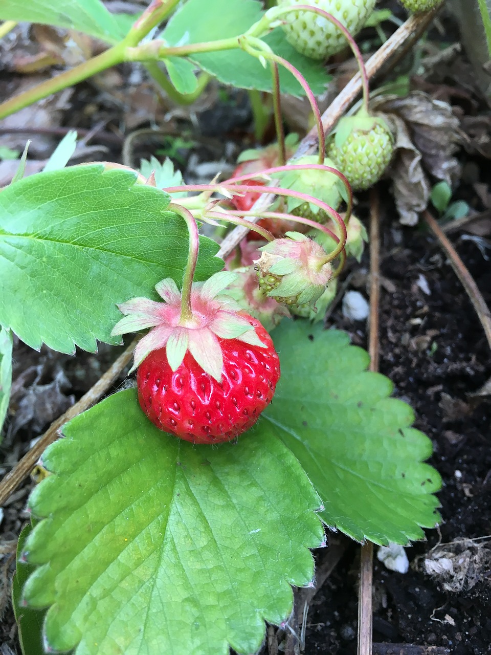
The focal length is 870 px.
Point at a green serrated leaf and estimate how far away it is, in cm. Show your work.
Location: (352, 437)
Opposite edges: (283, 323), (410, 539)
Span in pixels = √((410 - 283)² + (539 - 323)²) = 251 px
Actual span ≈ 5.2 cm
Depth = focal length × actual span / span in pixels = 870 × 5.2 / 251 = 18.0 cm
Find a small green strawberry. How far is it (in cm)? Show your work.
Location: (361, 149)
Opposite edges: (359, 191), (362, 109)
Span in pixels = √((362 - 359)² + (191 - 109)²) = 82 px
Actual span ≈ 1.7 cm
Depth = focal length × actual span / span in pixels = 870 × 1.7 / 82 = 18.0 cm
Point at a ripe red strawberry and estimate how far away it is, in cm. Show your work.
Location: (201, 362)
Opposite edges: (158, 283), (240, 434)
Span in pixels = √((240 - 158)² + (434 - 283)²) = 172 px
Actual span ≈ 3.0 cm
Depth = focal length × actual span / span in pixels = 870 × 3.0 / 172 = 15.2 cm
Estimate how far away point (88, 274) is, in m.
0.155
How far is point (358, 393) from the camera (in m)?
0.184
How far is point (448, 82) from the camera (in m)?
0.224
